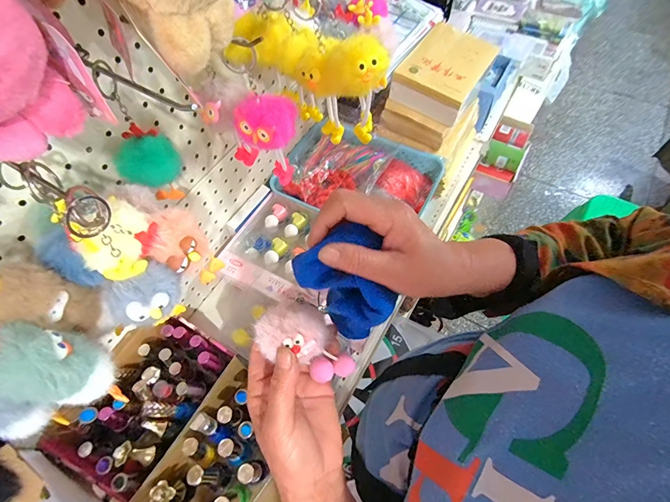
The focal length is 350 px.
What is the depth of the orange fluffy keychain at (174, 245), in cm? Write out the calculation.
Endpoints: (147, 219), (222, 266)
True span ≈ 7.9 cm
Span in pixels = √((222 − 147)² + (266 − 219)²) = 89 px
Distance = focal length × true span ÷ span in pixels = 350 × 7.9 ÷ 89 = 31.1 cm
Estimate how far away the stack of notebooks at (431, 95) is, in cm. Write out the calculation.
Endpoints: (465, 32), (403, 137)
True span ≈ 22.5 cm
Span in pixels = √((465 − 403)² + (137 − 32)²) = 122 px
Distance = focal length × true span ÷ span in pixels = 350 × 22.5 ÷ 122 = 64.5 cm
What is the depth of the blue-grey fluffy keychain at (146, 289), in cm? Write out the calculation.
Endpoints: (103, 311), (179, 274)
True span ≈ 6.9 cm
Span in pixels = √((179 − 103)² + (311 − 274)²) = 85 px
Distance = focal length × true span ÷ span in pixels = 350 × 6.9 ÷ 85 = 28.4 cm
